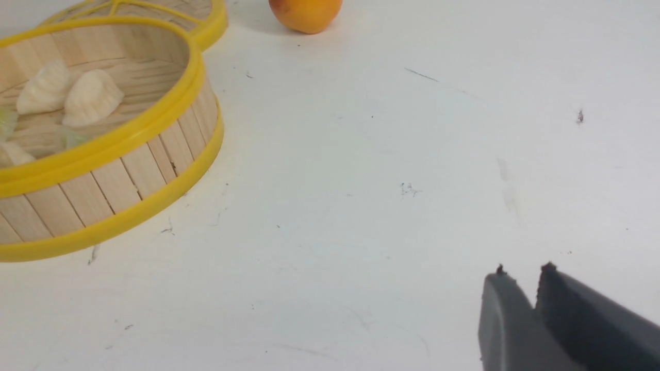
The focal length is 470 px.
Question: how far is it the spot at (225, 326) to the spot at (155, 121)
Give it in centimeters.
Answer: 13.6

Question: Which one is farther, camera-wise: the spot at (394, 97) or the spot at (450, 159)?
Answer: spot at (394, 97)

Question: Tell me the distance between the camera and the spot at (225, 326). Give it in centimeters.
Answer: 25.1

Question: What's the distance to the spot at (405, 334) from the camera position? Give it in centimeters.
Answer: 23.9

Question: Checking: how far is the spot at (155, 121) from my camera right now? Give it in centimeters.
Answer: 29.4

